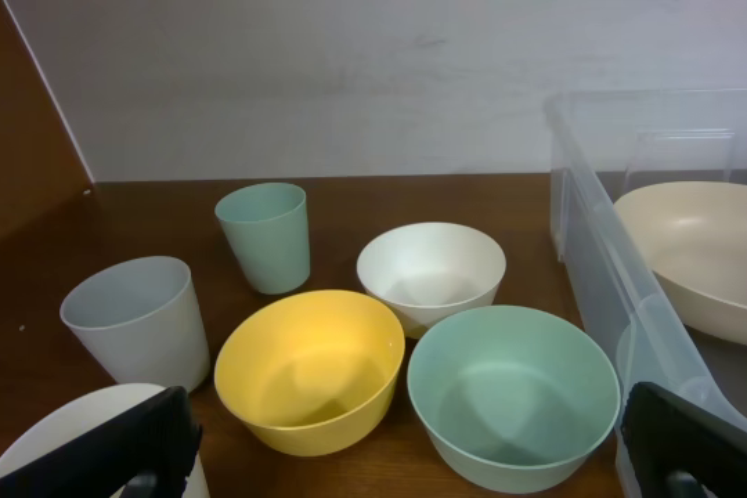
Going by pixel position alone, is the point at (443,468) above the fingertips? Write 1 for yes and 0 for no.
0
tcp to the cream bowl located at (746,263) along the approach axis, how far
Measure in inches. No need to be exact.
about 11 inches
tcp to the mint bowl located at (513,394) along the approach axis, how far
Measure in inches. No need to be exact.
about 6 inches
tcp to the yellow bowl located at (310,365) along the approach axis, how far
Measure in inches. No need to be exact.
about 7 inches
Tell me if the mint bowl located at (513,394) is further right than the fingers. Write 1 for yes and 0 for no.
1
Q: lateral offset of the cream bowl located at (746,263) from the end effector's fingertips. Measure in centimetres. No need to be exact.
30 centimetres to the right
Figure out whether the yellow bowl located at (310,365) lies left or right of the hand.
left
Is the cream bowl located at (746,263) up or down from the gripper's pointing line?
down
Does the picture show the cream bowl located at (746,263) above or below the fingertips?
above
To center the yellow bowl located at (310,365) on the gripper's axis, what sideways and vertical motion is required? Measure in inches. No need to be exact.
3 inches to the left, 5 inches down
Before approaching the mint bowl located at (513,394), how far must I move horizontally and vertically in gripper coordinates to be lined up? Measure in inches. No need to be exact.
3 inches to the right, 6 inches down
